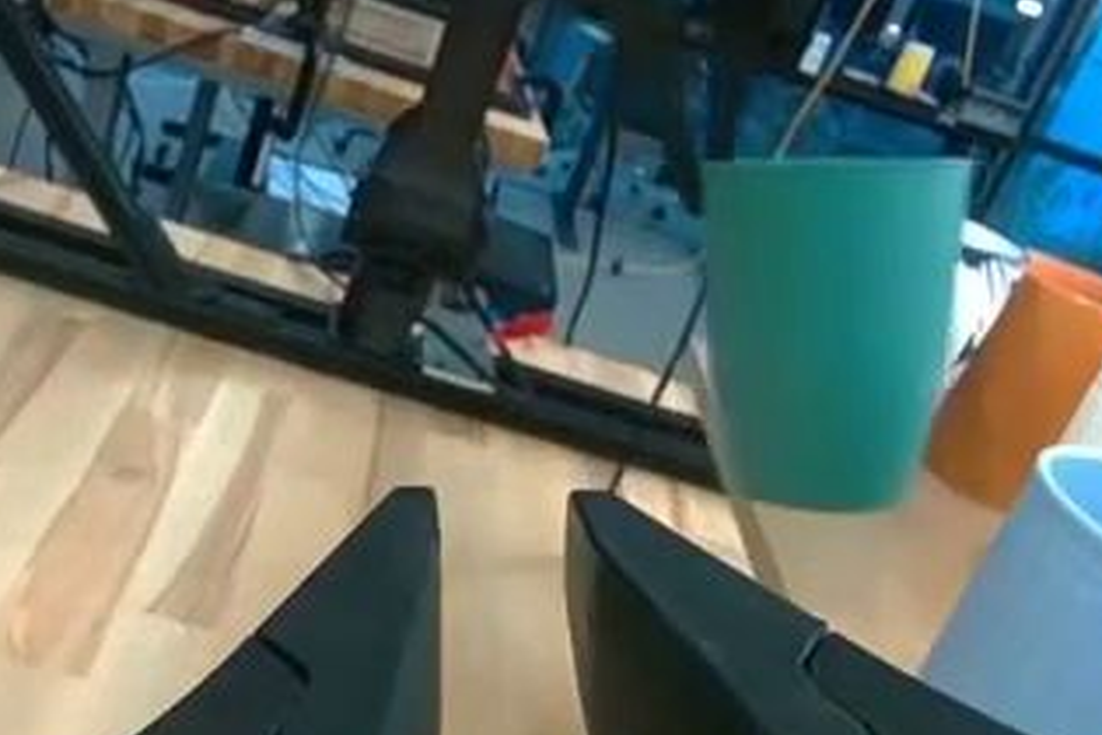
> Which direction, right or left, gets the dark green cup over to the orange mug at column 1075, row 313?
Right.
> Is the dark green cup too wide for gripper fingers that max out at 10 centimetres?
No.
